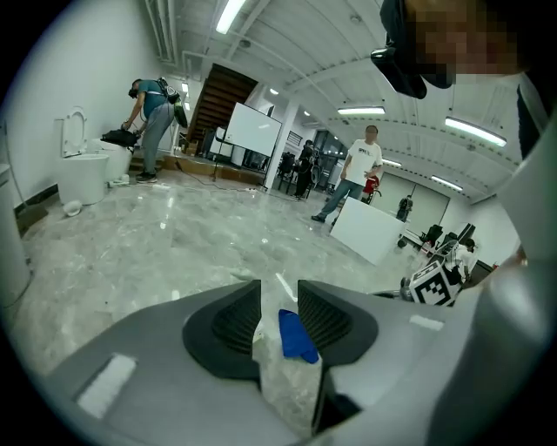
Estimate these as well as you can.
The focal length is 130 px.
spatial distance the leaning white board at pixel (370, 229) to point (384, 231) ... 0.5 feet
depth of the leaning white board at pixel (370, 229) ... 4.3 feet
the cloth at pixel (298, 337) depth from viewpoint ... 1.3 feet
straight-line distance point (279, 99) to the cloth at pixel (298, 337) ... 18.5 feet
